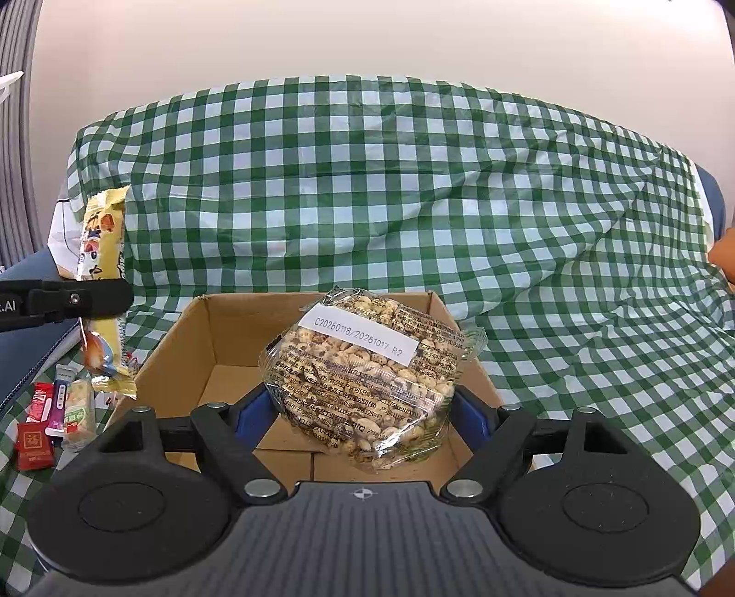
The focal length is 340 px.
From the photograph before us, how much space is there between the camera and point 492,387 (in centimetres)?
22.1

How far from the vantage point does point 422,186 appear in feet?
1.961

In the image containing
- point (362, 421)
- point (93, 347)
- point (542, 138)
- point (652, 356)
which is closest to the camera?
point (362, 421)

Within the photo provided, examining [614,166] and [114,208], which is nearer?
[114,208]

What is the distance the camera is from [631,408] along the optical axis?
0.372 m

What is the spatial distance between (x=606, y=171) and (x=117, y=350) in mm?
918

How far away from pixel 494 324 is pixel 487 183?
0.273 metres

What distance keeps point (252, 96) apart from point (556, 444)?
27.41 inches

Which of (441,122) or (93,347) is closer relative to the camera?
(93,347)

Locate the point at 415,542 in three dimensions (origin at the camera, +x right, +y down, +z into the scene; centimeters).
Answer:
(0.8, 3.6, 4.4)

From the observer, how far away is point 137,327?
515 millimetres

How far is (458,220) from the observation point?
61.2 cm

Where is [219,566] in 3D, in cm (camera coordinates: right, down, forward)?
(-2.0, 3.7, 3.6)

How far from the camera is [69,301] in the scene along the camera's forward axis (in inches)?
4.60

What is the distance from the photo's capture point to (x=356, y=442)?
111mm

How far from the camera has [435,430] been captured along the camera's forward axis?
4.76 inches

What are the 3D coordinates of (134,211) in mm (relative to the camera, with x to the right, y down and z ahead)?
(-432, -183, 532)

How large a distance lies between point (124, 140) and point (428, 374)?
74.9 centimetres

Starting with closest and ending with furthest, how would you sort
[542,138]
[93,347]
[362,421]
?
[362,421]
[93,347]
[542,138]

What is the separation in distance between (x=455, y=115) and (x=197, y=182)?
512mm

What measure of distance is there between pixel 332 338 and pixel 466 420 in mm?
59

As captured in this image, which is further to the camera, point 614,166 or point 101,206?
point 614,166

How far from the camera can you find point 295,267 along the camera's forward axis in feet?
1.975
